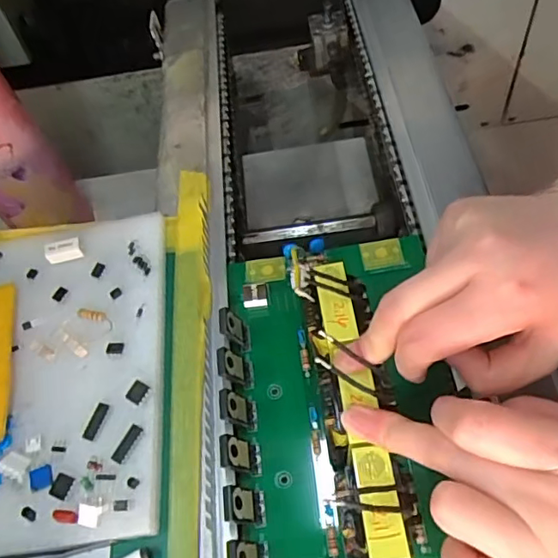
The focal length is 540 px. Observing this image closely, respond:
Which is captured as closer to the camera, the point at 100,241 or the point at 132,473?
the point at 132,473

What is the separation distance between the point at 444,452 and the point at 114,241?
0.753 ft

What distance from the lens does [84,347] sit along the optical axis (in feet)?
0.99

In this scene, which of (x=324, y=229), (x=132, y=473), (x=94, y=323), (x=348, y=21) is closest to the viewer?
(x=132, y=473)

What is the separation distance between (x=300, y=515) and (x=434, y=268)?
0.455 feet

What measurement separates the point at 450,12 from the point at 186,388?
0.47 m

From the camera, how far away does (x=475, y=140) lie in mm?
692

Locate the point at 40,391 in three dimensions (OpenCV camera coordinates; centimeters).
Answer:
(-12.9, 6.1, 29.6)

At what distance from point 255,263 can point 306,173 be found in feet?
0.66

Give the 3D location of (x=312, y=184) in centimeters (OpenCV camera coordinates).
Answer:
(3.1, -8.9, 51.2)

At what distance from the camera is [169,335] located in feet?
1.03

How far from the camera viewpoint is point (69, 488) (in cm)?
26.6

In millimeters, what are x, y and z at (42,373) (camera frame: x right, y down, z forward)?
(-130, 52, 301)

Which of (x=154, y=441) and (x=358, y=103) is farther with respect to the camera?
(x=358, y=103)

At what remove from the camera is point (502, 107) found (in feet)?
2.14

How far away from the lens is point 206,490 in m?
0.26

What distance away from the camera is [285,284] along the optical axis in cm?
33.6

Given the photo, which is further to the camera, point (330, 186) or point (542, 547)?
point (330, 186)

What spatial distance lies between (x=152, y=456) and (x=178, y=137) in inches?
9.19

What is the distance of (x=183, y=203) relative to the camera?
0.36 meters

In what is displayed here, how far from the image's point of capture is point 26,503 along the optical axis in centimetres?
26.4

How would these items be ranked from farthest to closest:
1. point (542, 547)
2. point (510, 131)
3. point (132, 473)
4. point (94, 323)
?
point (510, 131) > point (94, 323) > point (132, 473) > point (542, 547)
